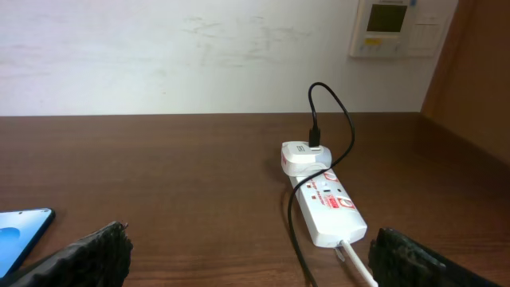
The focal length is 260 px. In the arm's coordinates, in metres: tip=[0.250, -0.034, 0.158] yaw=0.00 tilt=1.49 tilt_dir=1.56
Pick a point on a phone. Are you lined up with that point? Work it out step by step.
Phone: at (24, 223)
Where the gripper would land if lowered vertically: below the picture
Offset right in the picture ~ -0.260 m
Offset up in the picture ~ 0.147 m
Picture right, in the arm's axes = (cos(yaw), sin(yaw)) = (cos(0.00), sin(0.00)) = (1.000, 0.000)
Picture up, in the arm's axes = (-sin(yaw), cos(yaw)) = (0.000, 1.000)
Move = offset right * picture right + offset up * picture up = -0.260 * (1.000, 0.000) + 0.147 * (0.000, 1.000) = (-0.260, 0.147) m
Target = tip + move = (0.250, -0.034) + (-0.260, 0.147) = (-0.010, 0.113) m
Distance to move = sqrt((-0.260)**2 + 0.147**2) = 0.299 m
Lined up (within 0.02 m)? 0.299 >= 0.02, so no
